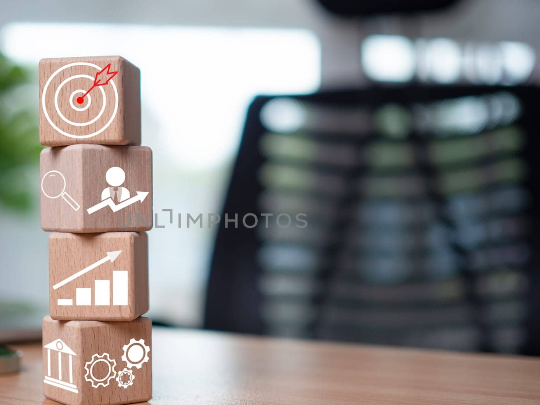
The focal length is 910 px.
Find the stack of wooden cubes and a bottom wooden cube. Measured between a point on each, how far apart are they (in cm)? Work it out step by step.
Stack of wooden cubes: at (96, 232), depth ≈ 31.4 cm
Bottom wooden cube: at (98, 362), depth ≈ 31.4 cm
Offset across the image ≈ 4.5 cm
Depth offset = 31.4 - 31.4 = 0.0 cm
Distance = √(offset across the image² + depth offset²) = √(4.5² + 0.0²) = 4.5 cm
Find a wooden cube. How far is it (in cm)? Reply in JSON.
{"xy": [95, 188], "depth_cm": 31.1}
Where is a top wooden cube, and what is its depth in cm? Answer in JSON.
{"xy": [89, 101], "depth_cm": 31.3}
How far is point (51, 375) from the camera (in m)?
0.324
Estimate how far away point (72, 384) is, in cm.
31.4
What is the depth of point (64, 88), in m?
0.317
